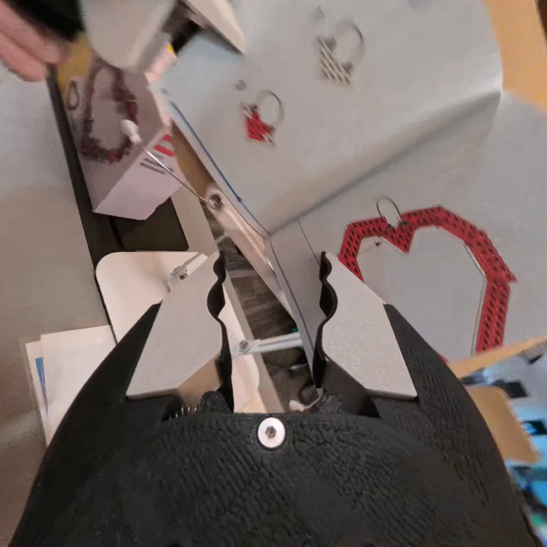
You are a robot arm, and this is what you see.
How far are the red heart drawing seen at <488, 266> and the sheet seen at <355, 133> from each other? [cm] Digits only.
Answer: 11.1
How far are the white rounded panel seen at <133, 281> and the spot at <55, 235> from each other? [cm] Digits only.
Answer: 7.9
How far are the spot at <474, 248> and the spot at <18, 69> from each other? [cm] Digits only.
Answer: 27.8
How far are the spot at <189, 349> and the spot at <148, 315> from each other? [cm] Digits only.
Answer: 2.5
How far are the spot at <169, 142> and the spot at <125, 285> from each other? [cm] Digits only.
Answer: 15.3
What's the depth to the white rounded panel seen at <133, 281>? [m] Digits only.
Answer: 0.258
